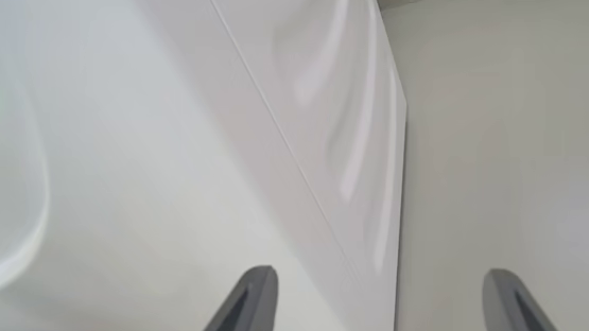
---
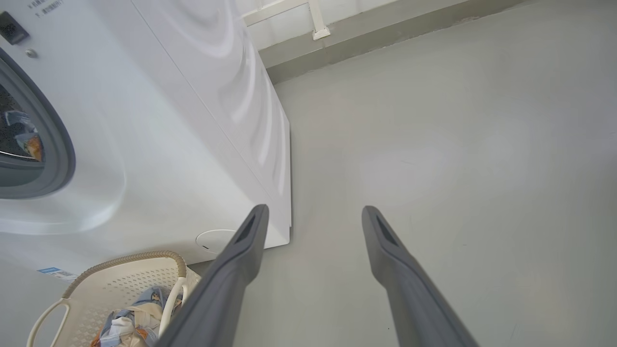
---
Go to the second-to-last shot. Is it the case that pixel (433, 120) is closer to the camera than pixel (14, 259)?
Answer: No.
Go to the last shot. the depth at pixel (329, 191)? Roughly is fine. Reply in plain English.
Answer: Its depth is about 0.52 m.
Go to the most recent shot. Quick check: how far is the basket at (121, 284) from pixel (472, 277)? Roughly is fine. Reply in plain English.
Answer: I get 0.63 m.
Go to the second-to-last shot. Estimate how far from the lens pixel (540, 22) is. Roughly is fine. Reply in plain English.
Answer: Pixel (540, 22) sits about 0.69 m away.
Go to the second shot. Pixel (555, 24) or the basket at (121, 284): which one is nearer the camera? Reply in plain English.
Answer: The basket at (121, 284) is closer to the camera.
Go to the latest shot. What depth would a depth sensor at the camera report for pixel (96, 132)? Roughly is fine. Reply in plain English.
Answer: Maybe 0.26 m.
